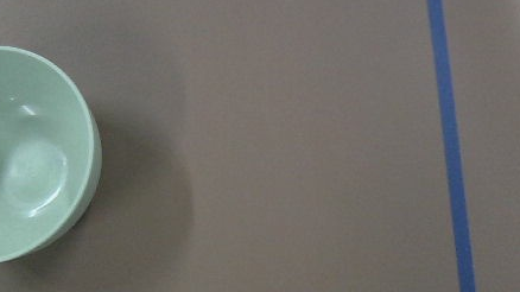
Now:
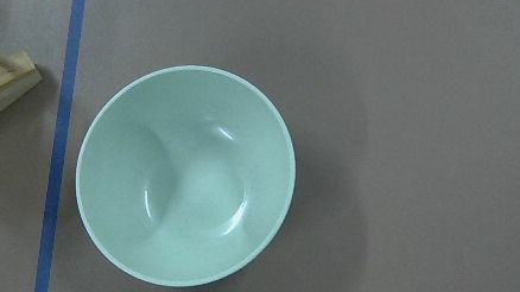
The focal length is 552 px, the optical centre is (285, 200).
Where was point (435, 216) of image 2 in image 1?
[255, 173]
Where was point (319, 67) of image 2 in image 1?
[136, 38]
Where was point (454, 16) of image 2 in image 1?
out of view
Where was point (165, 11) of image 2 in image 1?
out of view
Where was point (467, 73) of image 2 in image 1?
[277, 32]
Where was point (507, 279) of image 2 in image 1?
[326, 226]
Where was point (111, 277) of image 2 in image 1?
out of view
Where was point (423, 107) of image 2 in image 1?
[238, 69]
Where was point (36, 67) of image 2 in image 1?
out of view
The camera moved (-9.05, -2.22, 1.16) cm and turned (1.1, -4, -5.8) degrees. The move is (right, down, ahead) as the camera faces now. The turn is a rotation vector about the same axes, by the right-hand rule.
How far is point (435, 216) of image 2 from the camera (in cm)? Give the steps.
Match in image 1: (255, 173)
Lens distortion: small
Without the rotation = (255, 173) rotated by (-1.1, 4, 5.8) degrees = (296, 183)
Shift in x = 296 - 435 = -139 px
Pixels from centre = 296 - 285 = 11 px
Depth = (focal length * move right - pixels from centre * move ahead) / shift = (552 * (-9.05) - 11 * 1.16) / (-139) = (-4995.6 - 12.76) / (-139) = -5008.36 / (-139) = 36.0 cm
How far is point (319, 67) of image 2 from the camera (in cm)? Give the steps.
Match in image 1: (136, 38)
Lens distortion: small
Without the rotation = (136, 38) rotated by (-1.1, 4, 5.8) degrees = (193, 40)
Shift in x = 193 - 319 = -126 px
Pixels from centre = 193 - 285 = -92 px
Depth = (focal length * move right - pixels from centre * move ahead) / shift = (552 * (-9.05) - (-92) * 1.16) / (-126) = (-4995.6 - (-106.72)) / (-126) = -4888.88 / (-126) = 38.8 cm
